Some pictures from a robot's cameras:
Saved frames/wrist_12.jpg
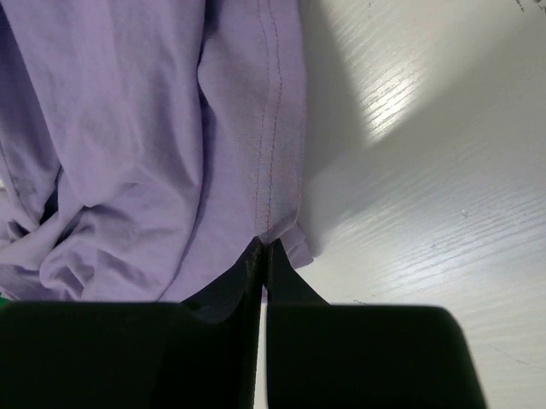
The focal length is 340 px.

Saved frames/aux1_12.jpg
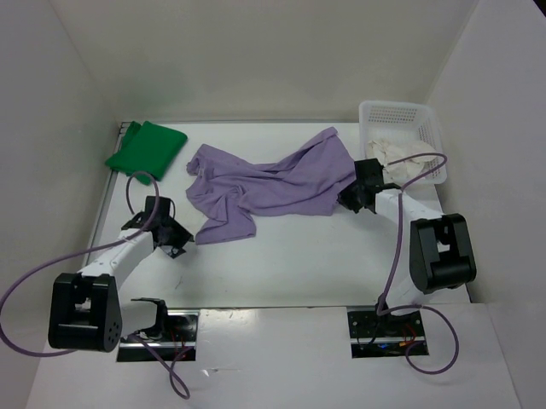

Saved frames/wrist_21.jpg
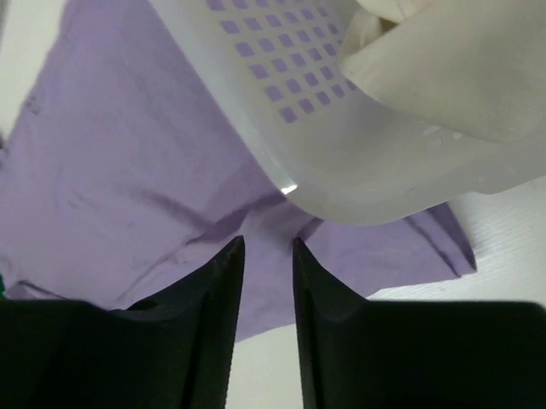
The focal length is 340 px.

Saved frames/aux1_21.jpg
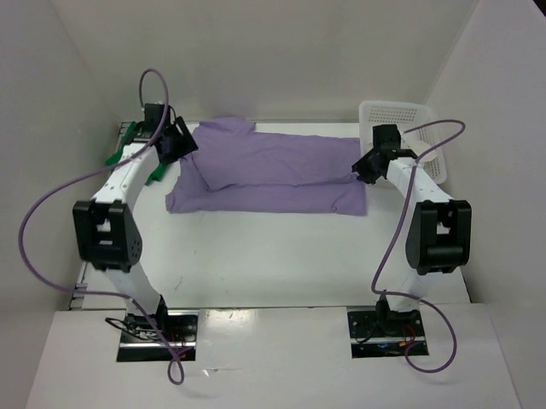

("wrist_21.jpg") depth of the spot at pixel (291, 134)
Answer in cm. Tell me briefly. Roughly 13.5 cm from the viewpoint.
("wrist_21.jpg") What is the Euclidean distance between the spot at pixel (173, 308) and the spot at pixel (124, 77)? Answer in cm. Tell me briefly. roughly 27.2 cm
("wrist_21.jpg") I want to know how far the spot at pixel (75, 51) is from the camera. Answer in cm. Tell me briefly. The depth is 29.9 cm.
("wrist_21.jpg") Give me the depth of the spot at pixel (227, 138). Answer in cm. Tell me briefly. Looks like 26.1 cm.
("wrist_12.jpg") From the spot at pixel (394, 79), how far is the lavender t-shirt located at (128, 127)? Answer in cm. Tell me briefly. 15.9 cm or so.
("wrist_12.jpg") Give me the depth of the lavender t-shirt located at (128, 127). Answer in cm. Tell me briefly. That's 20.9 cm.
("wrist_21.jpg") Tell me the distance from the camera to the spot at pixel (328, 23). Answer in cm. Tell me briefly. It's roughly 18.5 cm from the lens.
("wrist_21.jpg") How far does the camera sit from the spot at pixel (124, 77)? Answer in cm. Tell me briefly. Depth: 28.5 cm.
